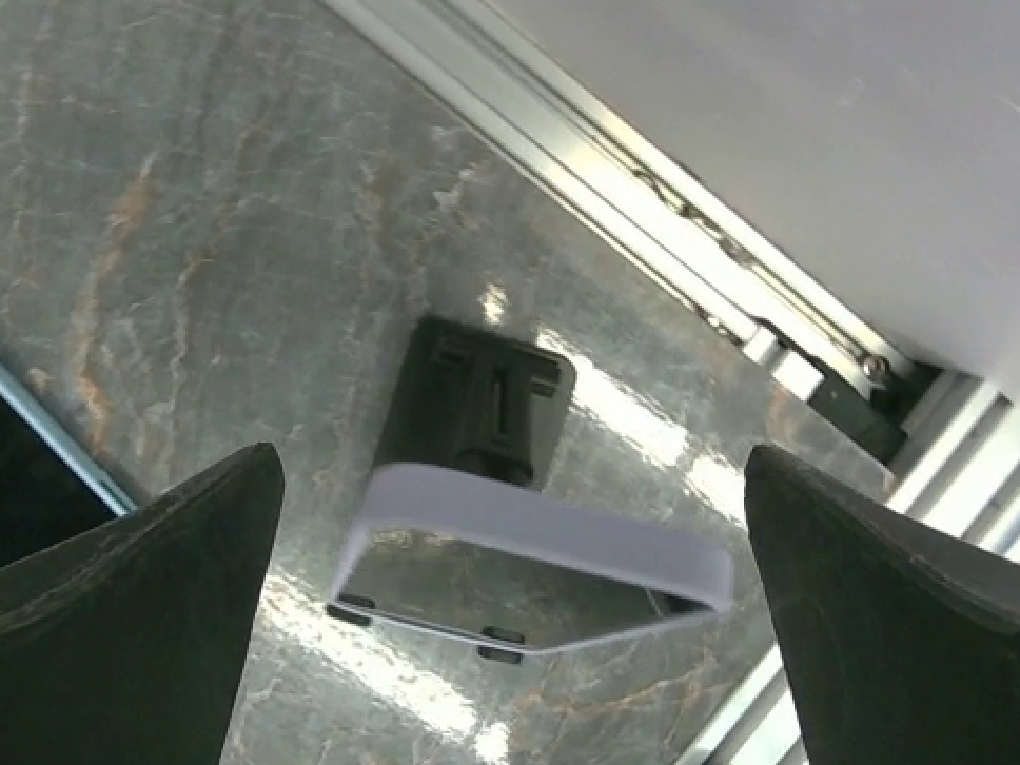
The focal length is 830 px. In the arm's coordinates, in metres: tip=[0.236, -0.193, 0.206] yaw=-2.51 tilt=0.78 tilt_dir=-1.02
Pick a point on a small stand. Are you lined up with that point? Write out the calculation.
Small stand: pixel (473, 397)
Going straight down, the gripper lands at: (475, 360)
Offset right in the picture ≈ -0.001 m
Offset up in the picture ≈ -0.014 m
Picture right, in the arm's axes = (cos(yaw), sin(yaw)) = (cos(-2.51), sin(-2.51)) = (-0.807, -0.590)
Picture up, in the arm's axes = (-sin(yaw), cos(yaw)) = (0.590, -0.807)
Move = offset right × picture right + offset up × picture up = -0.001 × (-0.807, -0.590) + (-0.014) × (0.590, -0.807) = (-0.007, 0.012) m
Target = tip + move = (0.236, -0.193) + (-0.007, 0.012) = (0.229, -0.181) m
Distance to move = √((-0.007)² + 0.012²) = 0.014 m
Lined up (within 0.02 m)? 0.014 < 0.02, so yes
